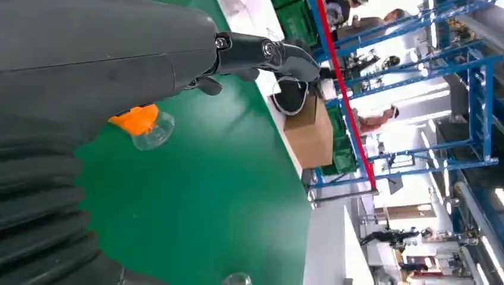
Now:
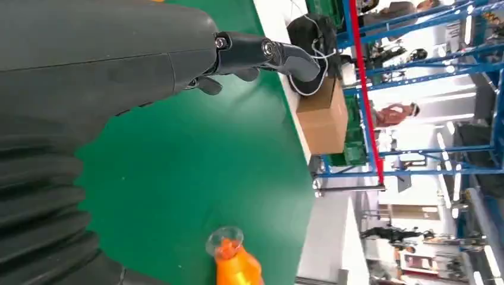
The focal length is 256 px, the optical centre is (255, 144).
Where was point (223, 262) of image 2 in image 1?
out of view
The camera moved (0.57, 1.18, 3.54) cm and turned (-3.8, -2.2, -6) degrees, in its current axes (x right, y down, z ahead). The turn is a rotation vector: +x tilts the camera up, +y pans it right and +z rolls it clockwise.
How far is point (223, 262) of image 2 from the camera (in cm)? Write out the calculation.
In image 1: out of view, so can't triangulate
Depth ≈ 41.6 cm
